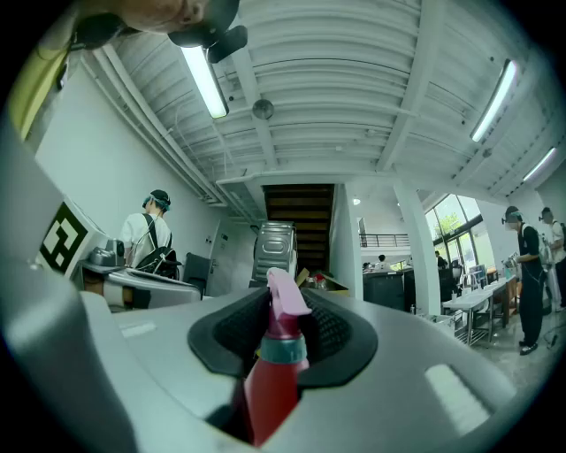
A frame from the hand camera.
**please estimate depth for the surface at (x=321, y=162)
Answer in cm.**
~185 centimetres

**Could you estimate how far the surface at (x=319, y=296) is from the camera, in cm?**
~9 centimetres

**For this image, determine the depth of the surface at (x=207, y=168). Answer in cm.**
~214 centimetres

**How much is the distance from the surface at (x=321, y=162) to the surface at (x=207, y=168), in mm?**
~1993 millimetres

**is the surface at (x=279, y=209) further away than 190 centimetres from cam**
Yes

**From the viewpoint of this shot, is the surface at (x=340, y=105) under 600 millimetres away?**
No

